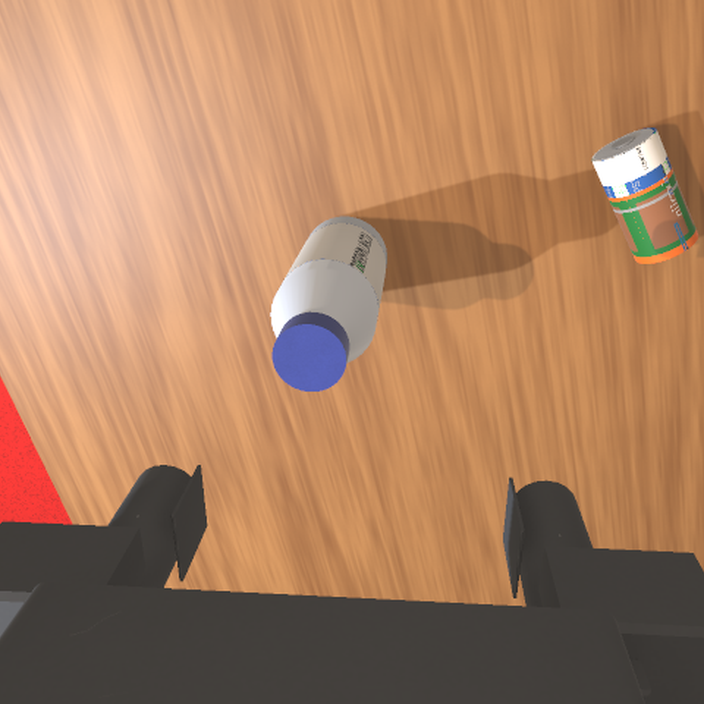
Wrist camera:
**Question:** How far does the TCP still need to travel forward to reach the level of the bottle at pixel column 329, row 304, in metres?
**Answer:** Around 0.152 m forward.

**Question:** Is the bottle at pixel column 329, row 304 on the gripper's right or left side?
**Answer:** For the bottle at pixel column 329, row 304, it's left.

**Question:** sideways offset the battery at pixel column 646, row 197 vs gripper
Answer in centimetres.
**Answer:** Roughly 12.6 cm right for the battery at pixel column 646, row 197.

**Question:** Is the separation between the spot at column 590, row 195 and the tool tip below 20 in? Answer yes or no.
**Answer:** yes

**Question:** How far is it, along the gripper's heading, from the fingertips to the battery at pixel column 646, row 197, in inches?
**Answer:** Something like 9.1 in.

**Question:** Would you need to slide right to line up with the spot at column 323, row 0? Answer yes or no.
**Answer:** no

